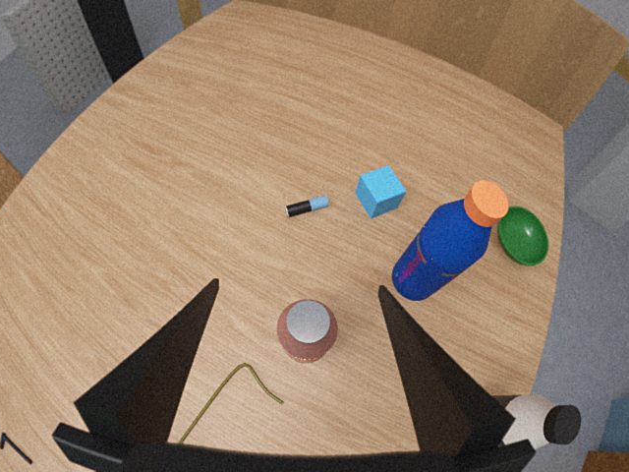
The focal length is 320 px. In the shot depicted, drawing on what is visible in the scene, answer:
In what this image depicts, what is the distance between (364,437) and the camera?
0.272 m

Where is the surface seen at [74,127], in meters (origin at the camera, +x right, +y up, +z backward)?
(-0.425, 0.192, -0.435)

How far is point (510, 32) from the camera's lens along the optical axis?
41.7 centimetres

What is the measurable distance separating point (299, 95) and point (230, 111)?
10.9 cm

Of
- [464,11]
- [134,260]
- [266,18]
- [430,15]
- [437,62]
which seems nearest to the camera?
[134,260]

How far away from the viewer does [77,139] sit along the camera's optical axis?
1.388 ft

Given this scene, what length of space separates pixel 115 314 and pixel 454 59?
701 mm

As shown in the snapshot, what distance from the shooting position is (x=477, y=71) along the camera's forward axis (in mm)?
521

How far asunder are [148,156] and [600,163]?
191.2 centimetres

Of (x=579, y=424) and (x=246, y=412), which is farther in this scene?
(x=246, y=412)

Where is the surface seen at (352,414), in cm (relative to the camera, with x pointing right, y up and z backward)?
(3.7, -17.6, -28.3)

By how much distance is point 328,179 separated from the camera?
399 millimetres

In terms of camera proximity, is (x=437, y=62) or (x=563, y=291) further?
(x=563, y=291)

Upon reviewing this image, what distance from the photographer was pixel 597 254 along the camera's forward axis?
129.4 cm

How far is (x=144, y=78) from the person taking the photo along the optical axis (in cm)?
48.8

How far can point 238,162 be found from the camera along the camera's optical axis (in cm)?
40.5

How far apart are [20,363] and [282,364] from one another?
352 mm
